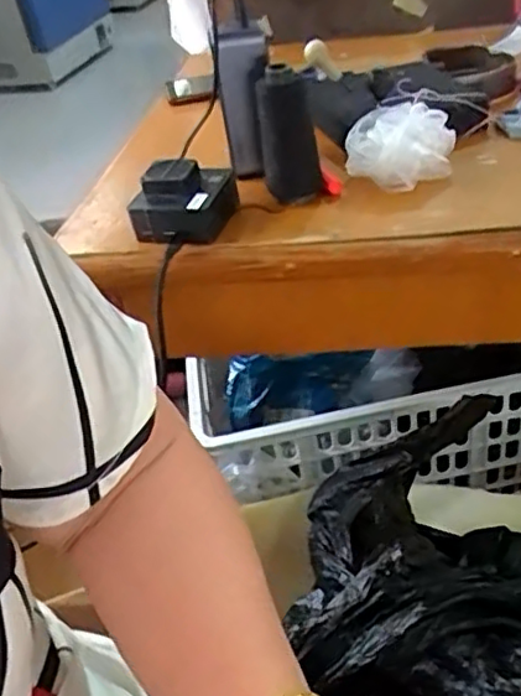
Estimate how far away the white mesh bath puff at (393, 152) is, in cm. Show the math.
Edges: (344, 143), (455, 143)
True span ≈ 10.0 cm
Span in pixels = 455 - 344 = 111 px
Focal length ≈ 720 px
Depth = focal length × true span / span in pixels = 720 × 10.0 / 111 = 64.9 cm
